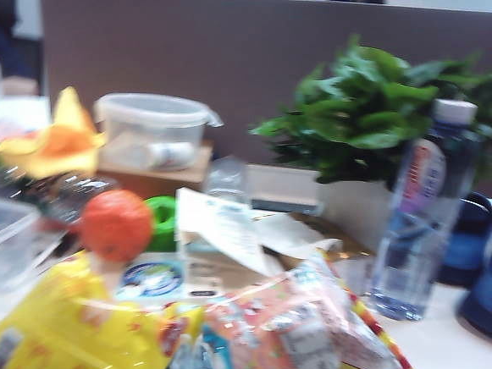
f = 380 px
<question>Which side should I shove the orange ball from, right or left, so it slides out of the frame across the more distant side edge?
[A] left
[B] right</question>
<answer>A</answer>
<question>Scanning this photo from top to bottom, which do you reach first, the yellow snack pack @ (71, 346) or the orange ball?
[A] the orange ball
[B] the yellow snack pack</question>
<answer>A</answer>
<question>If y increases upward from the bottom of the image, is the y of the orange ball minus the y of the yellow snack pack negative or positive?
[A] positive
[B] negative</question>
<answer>A</answer>
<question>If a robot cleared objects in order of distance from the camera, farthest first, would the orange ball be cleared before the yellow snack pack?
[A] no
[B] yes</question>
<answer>B</answer>
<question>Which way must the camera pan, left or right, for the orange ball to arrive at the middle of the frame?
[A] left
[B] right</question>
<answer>A</answer>
